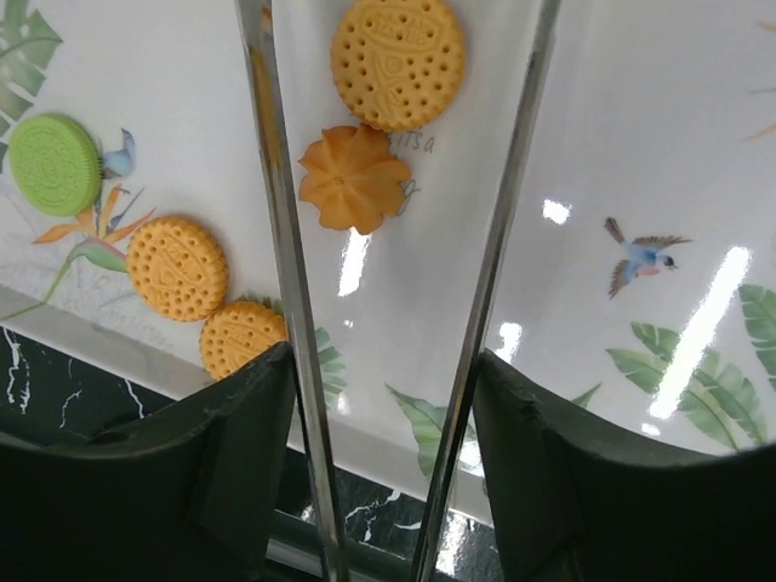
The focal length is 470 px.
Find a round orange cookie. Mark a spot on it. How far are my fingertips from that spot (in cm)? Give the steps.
Where the fingertips would meet: pixel (383, 357), depth ≈ 14.9 cm
Round orange cookie: pixel (399, 62), depth ≈ 16.3 cm
Ahead = object depth − fingertip depth = 16.3 − 14.9 = 1.4 cm
Right of the fingertips ≈ 0.5 cm
Down from the fingertips ≈ -10.0 cm
Distance = √(ahead² + right² + down²) = √(1.4² + 0.5² + (-10.0)²) = 10.1 cm
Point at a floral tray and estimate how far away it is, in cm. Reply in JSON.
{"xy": [631, 135], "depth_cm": 16.6}
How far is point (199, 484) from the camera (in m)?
0.078
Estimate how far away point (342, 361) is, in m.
0.215
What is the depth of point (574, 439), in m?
0.079
